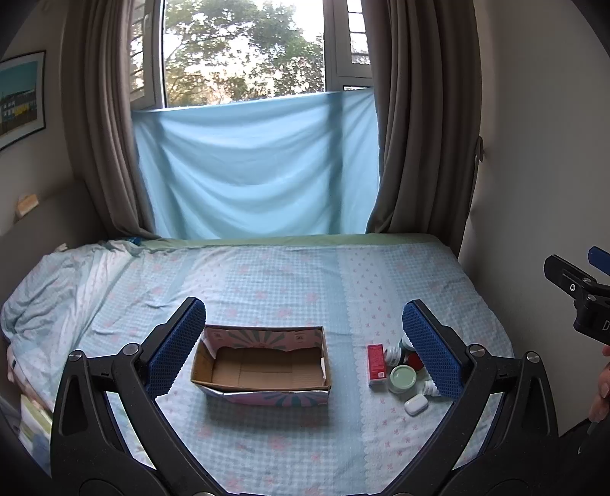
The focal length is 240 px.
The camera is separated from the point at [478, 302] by 65 centimeters.
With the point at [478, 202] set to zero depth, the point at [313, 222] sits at 40 centimeters.
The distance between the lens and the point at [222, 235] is 131 centimeters.
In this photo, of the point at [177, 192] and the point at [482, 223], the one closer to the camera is the point at [482, 223].
